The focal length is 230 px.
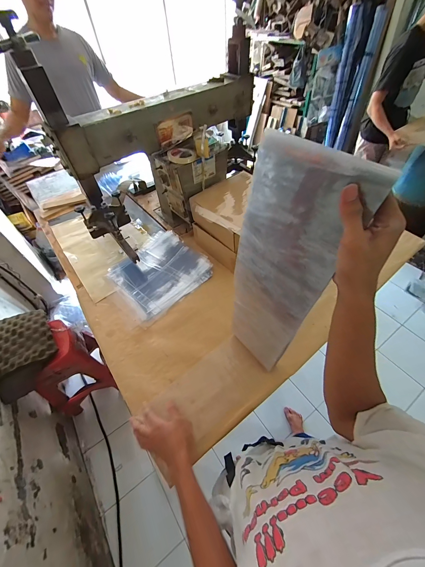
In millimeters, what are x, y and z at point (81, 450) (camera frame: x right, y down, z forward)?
(-707, 902, 1257)

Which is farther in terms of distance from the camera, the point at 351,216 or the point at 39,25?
the point at 39,25

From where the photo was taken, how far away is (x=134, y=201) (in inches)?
46.48

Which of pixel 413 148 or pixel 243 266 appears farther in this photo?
pixel 413 148

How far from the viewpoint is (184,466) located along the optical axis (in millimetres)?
465

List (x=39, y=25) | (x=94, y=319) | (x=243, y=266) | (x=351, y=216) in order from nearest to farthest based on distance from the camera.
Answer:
(x=351, y=216) → (x=243, y=266) → (x=94, y=319) → (x=39, y=25)

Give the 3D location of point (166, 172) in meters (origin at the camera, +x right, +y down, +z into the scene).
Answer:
(-0.160, -0.389, 0.819)

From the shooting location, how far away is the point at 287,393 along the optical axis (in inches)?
53.86

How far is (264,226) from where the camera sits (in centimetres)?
33.5

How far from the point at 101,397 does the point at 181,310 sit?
1061mm

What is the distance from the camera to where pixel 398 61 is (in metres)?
1.34

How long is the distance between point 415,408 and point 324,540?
1.69 metres

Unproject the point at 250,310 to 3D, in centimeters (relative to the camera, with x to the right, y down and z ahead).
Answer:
(7.8, 5.6, 47.9)

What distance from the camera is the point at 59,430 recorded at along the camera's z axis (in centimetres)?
119.1

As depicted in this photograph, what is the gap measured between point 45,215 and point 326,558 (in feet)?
4.75

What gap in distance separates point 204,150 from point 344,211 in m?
0.64

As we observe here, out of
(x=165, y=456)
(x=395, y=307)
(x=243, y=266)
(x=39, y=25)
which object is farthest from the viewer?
(x=395, y=307)

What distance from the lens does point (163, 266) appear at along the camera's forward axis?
89.5 centimetres

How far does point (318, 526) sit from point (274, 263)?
0.951 ft

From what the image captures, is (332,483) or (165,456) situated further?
(165,456)

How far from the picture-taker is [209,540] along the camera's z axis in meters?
0.39

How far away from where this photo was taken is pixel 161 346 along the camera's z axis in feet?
2.25

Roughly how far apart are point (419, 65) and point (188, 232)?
1724 millimetres
